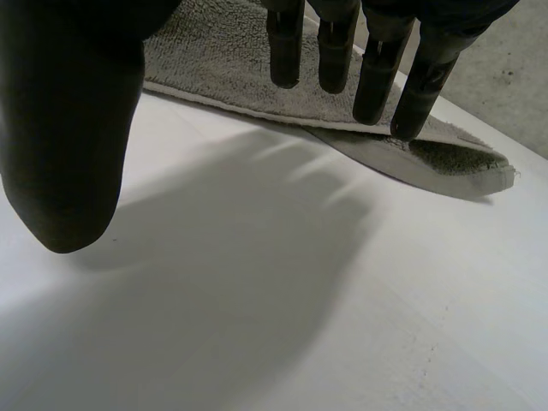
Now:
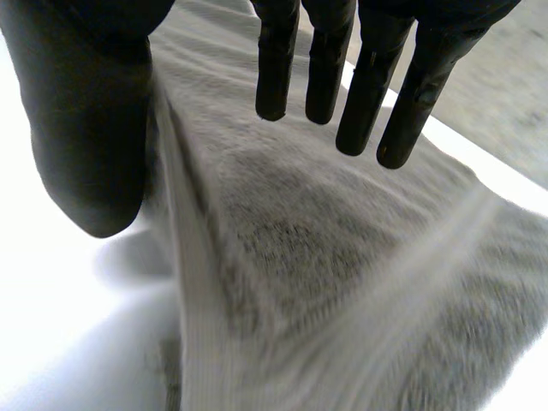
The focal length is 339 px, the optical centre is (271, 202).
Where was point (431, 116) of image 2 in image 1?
hidden
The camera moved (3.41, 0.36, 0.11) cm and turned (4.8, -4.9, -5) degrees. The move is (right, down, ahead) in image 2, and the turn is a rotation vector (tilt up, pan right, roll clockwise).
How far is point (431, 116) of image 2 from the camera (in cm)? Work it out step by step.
In image 1: hidden, so can't triangulate
Estimated depth ≈ 59.7 cm
